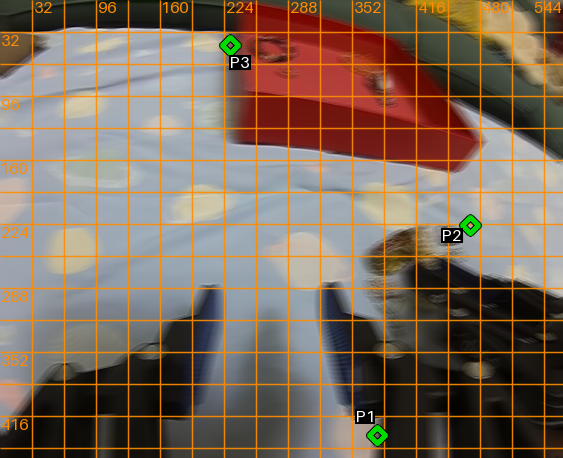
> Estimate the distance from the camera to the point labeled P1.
5.4 in
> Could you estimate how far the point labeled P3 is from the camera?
12.7 in
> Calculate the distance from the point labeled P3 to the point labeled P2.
13.2 in
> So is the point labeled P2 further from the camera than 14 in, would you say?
no
